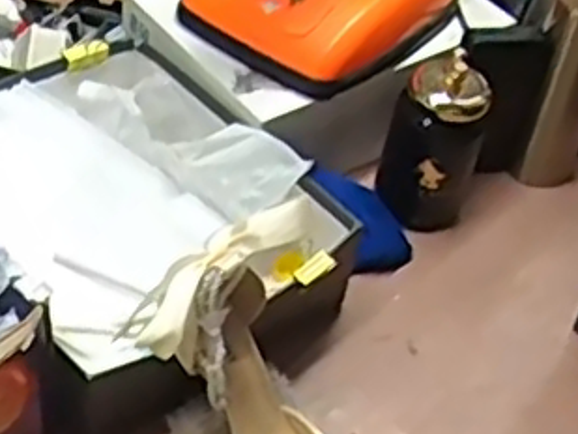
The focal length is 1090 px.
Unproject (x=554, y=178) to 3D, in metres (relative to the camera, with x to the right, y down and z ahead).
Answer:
(0.242, -0.036, 1.036)

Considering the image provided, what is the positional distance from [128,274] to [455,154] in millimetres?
291

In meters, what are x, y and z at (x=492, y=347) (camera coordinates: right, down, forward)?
(0.166, 0.106, 0.923)

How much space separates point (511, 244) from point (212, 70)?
0.310m

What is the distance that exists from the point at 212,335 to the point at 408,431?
218 mm

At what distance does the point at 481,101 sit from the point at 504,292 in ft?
0.586

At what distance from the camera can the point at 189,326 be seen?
2.288 ft

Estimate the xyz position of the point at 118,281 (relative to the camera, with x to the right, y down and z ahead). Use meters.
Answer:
(-0.134, 0.051, 0.853)

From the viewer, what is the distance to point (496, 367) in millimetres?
900

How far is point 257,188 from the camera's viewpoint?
0.872 m

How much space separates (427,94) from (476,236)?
0.512 feet

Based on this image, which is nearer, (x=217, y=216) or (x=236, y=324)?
(x=236, y=324)

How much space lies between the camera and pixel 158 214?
34.89 inches

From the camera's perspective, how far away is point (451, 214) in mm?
972

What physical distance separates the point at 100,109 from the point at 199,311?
0.294 m

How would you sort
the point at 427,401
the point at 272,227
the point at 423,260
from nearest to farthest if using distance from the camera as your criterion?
the point at 272,227 → the point at 427,401 → the point at 423,260

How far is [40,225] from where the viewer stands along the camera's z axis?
2.902 feet

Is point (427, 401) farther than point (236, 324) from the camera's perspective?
Yes

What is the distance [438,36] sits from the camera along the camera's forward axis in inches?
38.78

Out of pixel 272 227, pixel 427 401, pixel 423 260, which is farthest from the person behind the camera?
pixel 423 260

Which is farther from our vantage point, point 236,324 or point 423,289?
point 423,289

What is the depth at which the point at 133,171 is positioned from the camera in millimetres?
897

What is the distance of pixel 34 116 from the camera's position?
0.911m
